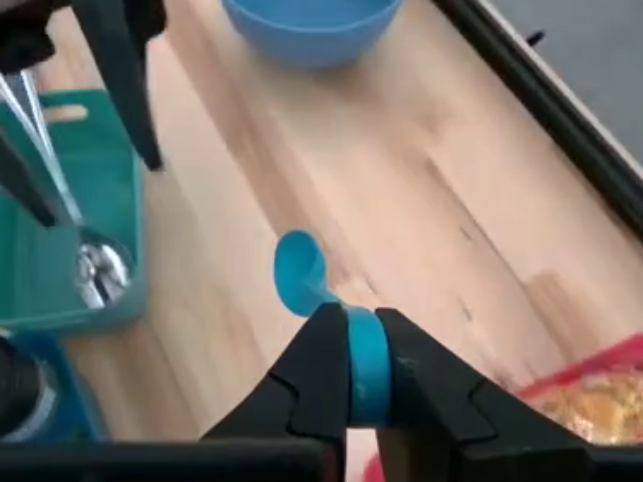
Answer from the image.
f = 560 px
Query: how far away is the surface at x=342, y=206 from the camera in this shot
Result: 0.399m
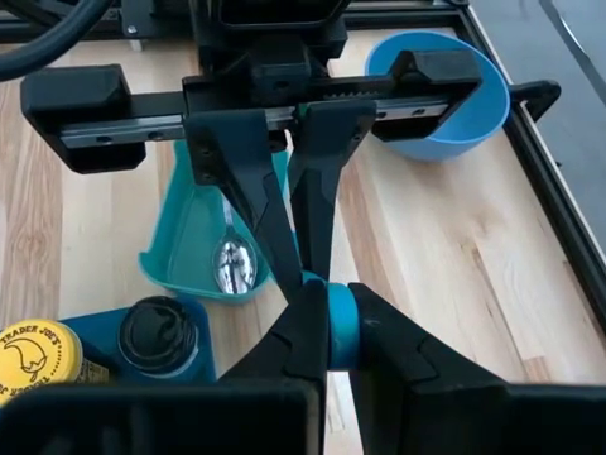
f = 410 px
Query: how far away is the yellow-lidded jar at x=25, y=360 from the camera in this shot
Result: 0.221m
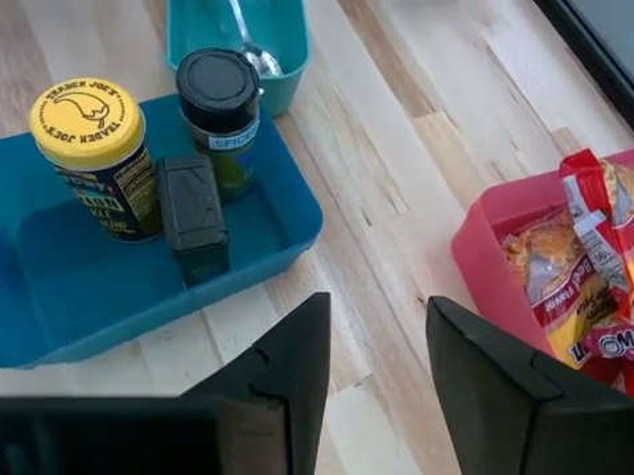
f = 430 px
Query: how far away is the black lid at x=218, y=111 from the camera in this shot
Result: 0.232m
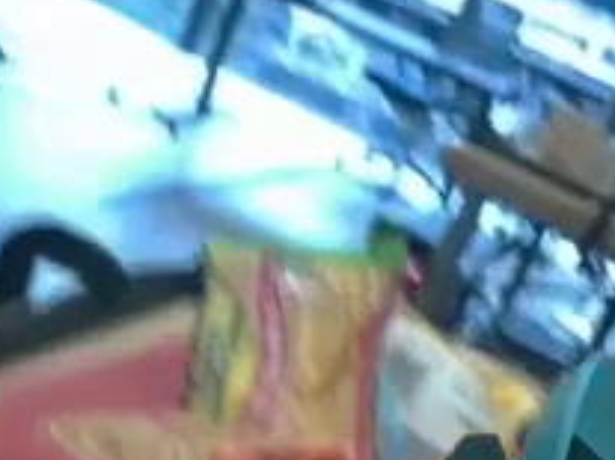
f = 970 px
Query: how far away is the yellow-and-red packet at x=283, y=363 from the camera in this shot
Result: 0.479m
